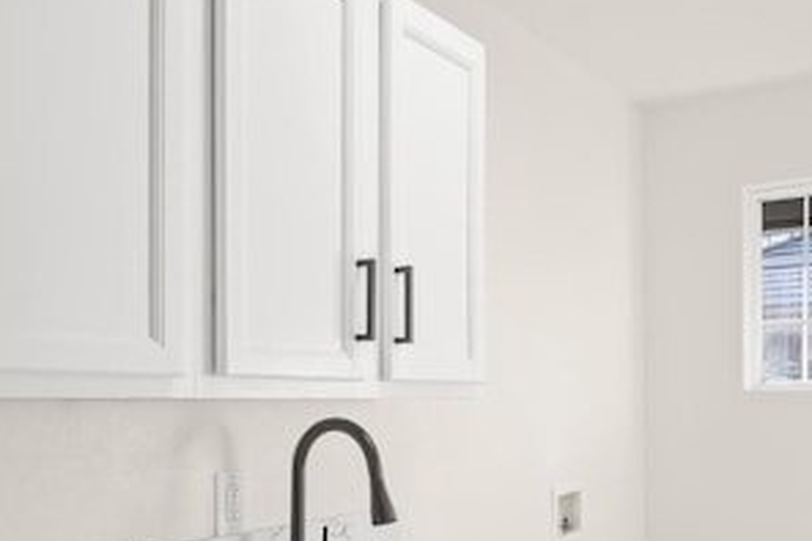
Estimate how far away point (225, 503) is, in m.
1.757
